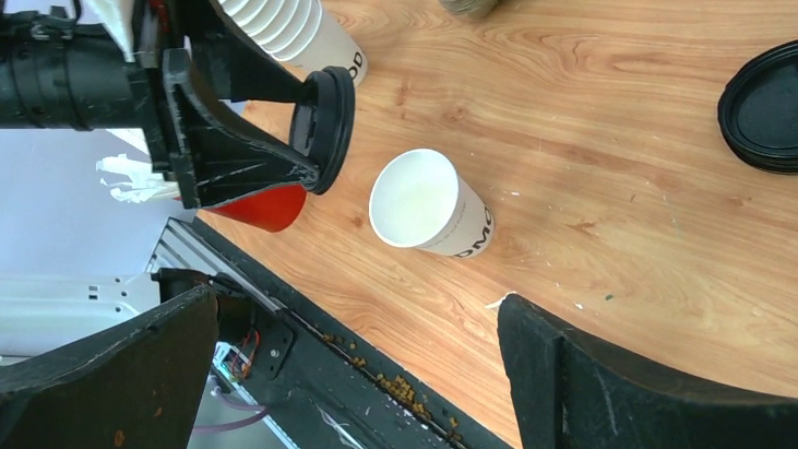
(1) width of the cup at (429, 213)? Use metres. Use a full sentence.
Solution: The real-world width of the cup at (429, 213) is close to 0.114 meters.
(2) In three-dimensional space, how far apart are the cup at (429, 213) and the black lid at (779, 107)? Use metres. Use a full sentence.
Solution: The estimated distance from the black lid at (779, 107) to the cup at (429, 213) is 0.261 meters.
